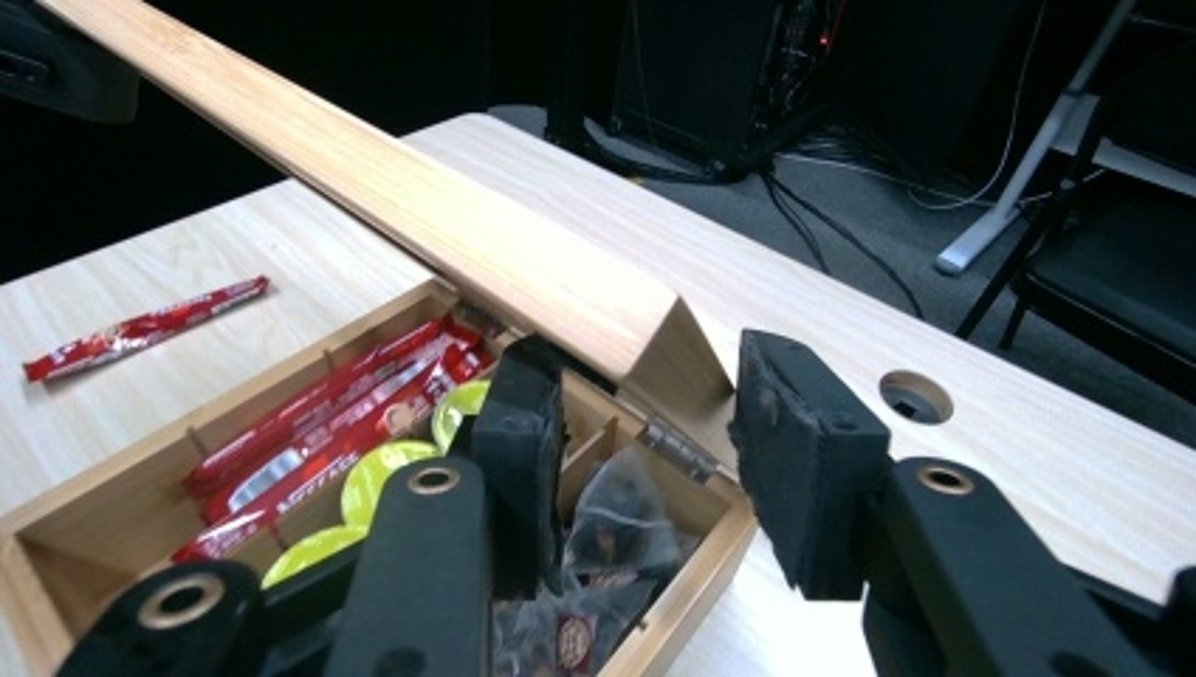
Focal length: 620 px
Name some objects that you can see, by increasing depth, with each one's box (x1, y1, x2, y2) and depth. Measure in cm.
- clear plastic wrapper: [494, 581, 652, 677], 23.3 cm
- yellow-green round packet: [262, 525, 367, 590], 23.8 cm
- wooden box: [0, 282, 756, 674], 26.0 cm
- yellow-green round packet: [341, 440, 440, 527], 26.3 cm
- clear plastic wrapper: [564, 446, 685, 584], 26.5 cm
- red snack packet: [172, 344, 494, 561], 26.6 cm
- red snack packet: [183, 316, 480, 499], 29.6 cm
- yellow-green round packet: [432, 381, 488, 454], 29.8 cm
- red snack packet: [23, 276, 268, 381], 41.2 cm
- black chair: [956, 42, 1196, 403], 94.1 cm
- black computer tower: [829, 0, 1044, 183], 163.2 cm
- black computer tower: [609, 0, 841, 172], 169.8 cm

